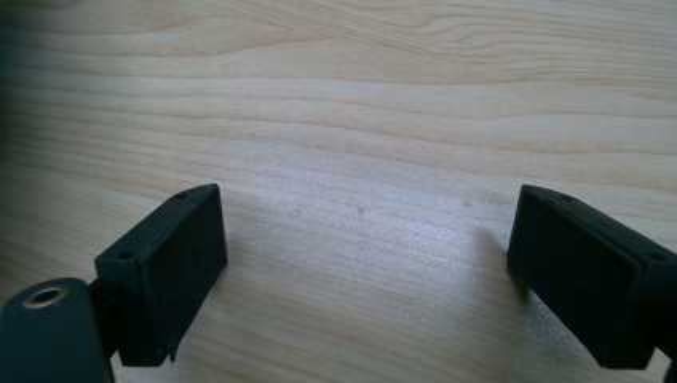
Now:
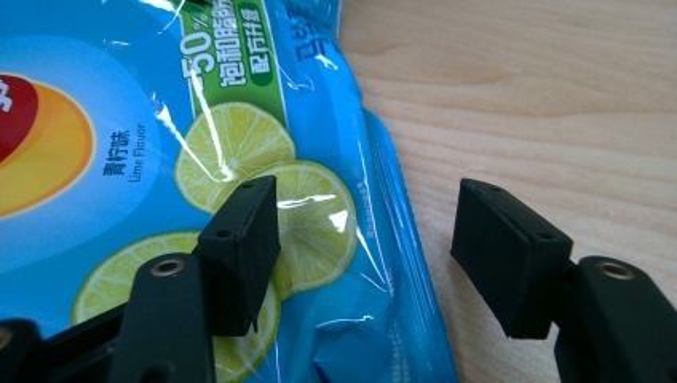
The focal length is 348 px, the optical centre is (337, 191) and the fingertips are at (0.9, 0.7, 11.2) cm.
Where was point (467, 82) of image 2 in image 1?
[152, 28]
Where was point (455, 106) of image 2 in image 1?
[135, 53]
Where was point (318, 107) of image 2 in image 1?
out of view
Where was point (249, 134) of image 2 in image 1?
out of view
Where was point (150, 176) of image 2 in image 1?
out of view
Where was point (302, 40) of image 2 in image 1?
out of view
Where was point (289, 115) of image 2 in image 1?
out of view
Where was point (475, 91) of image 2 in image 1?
[157, 37]
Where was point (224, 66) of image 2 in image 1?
out of view
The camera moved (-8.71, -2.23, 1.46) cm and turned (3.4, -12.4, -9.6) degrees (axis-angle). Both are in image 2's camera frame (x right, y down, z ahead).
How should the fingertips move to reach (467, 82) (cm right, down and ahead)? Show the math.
Same point in image 1: (152, 28)
Lens distortion: small
Without the rotation = (152, 28) rotated by (-3.4, 12.4, 9.6) degrees = (267, 44)
Parallax in x = 267 - 467 = -200 px
Pixels from centre = 267 - 337 = -70 px
Depth = (focal length · move right - pixels from centre · move ahead) / parallax = (348 · (-8.71) - (-70) · 1.46) / (-200) = (-3031.08 - (-102.2)) / (-200) = -2928.88 / (-200) = 14.6 cm
Right of the camera = (x - centre x) · depth / focal length = (467 - 337) · 14.6 / 348 = 5.5 cm
Down from the camera = (y - centre y) · depth / focal length = (82 - 191) · 14.6 / 348 = -4.6 cm
From the fingertips = (right, down, depth) - fingertips = (5.5, -4.6, 14.6) - (0.9, 0.7, 11.2) = (4.6, -5.3, 3.4) cm
Would the fingertips close on that exact spot? no
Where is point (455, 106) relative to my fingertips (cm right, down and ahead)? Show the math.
Same point in image 1: (135, 53)
Lens distortion: small
Without the rotation = (135, 53) rotated by (-3.4, 12.4, 9.6) degrees = (249, 65)
Parallax in x = 249 - 455 = -206 px
Pixels from centre = 249 - 337 = -88 px
Depth = (focal length · move right - pixels from centre · move ahead) / parallax = (348 · (-8.71) - (-88) · 1.46) / (-206) = (-3031.08 - (-128.48)) / (-206) = -2902.6 / (-206) = 14.1 cm
Right of the camera = (x - centre x) · depth / focal length = (455 - 337) · 14.1 / 348 = 4.8 cm
Down from the camera = (y - centre y) · depth / focal length = (106 - 191) · 14.1 / 348 = -3.4 cm
From the fingertips = (right, down, depth) - fingertips = (4.8, -3.4, 14.1) - (0.9, 0.7, 11.2) = (3.9, -4.1, 2.9) cm
Would the fingertips close on that exact spot? no
